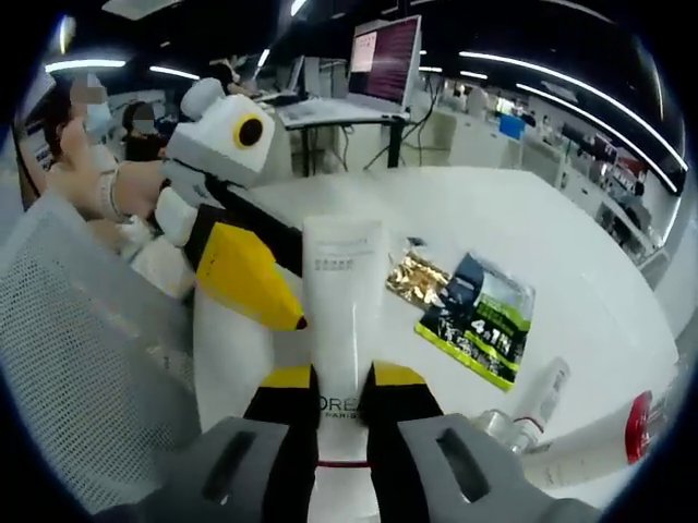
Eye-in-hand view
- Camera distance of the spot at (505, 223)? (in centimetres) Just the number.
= 35.9
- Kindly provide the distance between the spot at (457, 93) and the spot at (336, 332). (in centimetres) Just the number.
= 495.4
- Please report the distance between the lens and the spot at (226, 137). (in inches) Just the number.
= 5.0
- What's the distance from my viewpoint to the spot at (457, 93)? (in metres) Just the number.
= 3.134
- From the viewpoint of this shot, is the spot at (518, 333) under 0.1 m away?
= nope
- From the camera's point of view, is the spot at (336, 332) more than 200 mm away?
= nope
